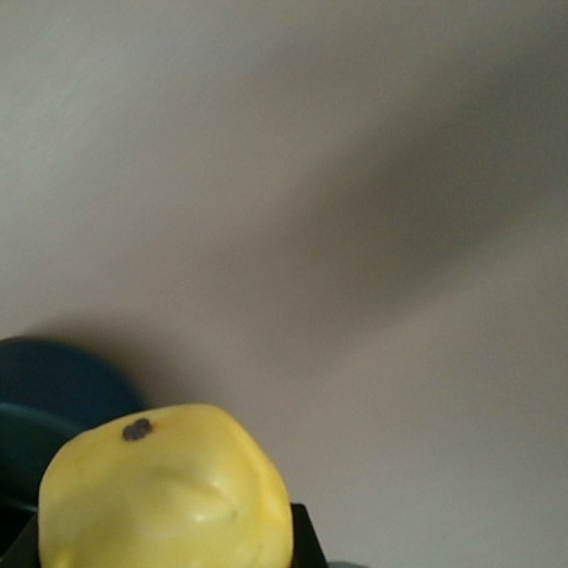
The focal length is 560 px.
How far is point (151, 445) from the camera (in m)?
0.130
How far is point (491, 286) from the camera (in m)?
0.329
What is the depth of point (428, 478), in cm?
39.2
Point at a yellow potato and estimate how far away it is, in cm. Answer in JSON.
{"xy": [167, 538], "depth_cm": 11.9}
